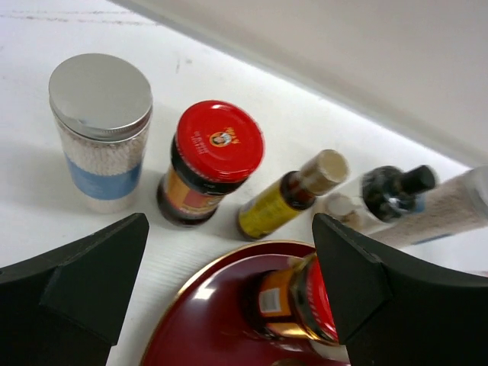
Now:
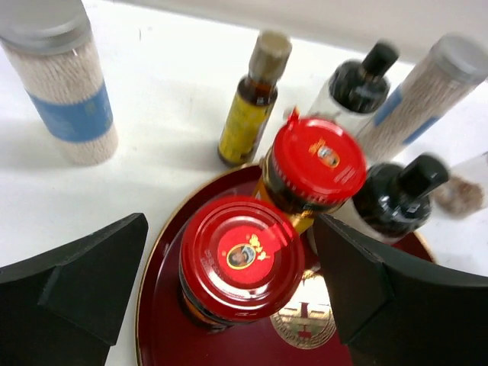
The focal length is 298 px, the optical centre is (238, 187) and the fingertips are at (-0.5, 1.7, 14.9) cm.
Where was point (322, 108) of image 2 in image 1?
[347, 199]
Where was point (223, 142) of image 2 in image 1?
[245, 217]
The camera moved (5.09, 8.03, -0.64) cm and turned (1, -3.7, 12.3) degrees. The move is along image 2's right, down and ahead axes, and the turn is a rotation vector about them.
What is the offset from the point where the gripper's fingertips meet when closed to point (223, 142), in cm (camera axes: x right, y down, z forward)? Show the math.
Match in image 1: (245, 217)
Lens distortion: small
Without the rotation = (245, 217) rotated by (-1, 3.7, -12.3) degrees = (271, 218)
Shift in y = 218 - 142 = 76 px
Pixels from centre = 218 - 187 = 31 px
Depth = (focal length × move down - pixels from centre × move ahead) / shift = (298 × 8.03 - 31 × (-0.64)) / 76 = (2392.94 - (-19.84)) / 76 = 2412.78 / 76 = 31.7 cm
Right of the camera = (x - centre x) × depth / focal length = (223 - 238) × 31.7 / 298 = -1.6 cm
Down from the camera = (y - centre y) × depth / focal length = (142 - 187) × 31.7 / 298 = -4.8 cm
From the fingertips = (right, down, depth) - fingertips = (-1.6, -4.8, 31.7) - (-0.5, 1.7, 14.9) = (-1.1, -6.5, 16.8) cm
Is that point where the fingertips would close? no
